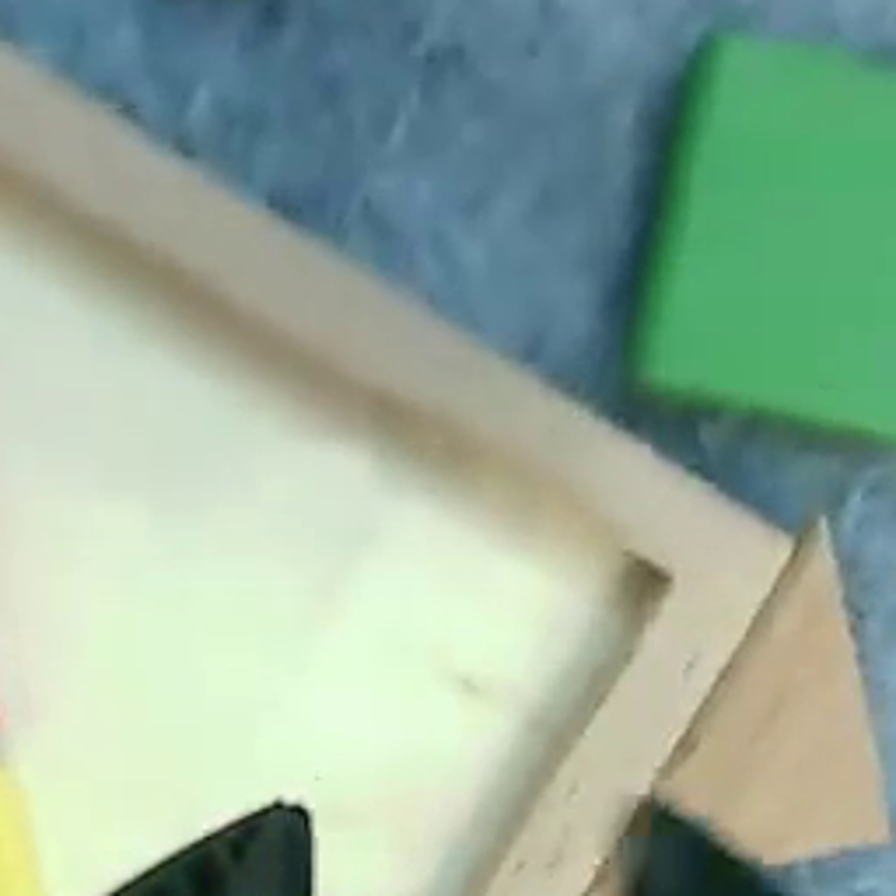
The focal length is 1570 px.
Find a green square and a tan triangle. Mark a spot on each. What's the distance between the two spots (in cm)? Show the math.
Green square: pixel (834, 243), depth ≈ 15.7 cm
Tan triangle: pixel (778, 768), depth ≈ 16.5 cm
Gap across the image ≈ 5.3 cm
Depth gap = 16.5 − 15.7 = 0.8 cm
Distance = √(gap across the image² + depth gap²) = √(5.3² + 0.8²) = 5.4 cm
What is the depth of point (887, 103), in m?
0.156
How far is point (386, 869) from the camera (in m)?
0.168
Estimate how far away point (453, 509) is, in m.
0.162
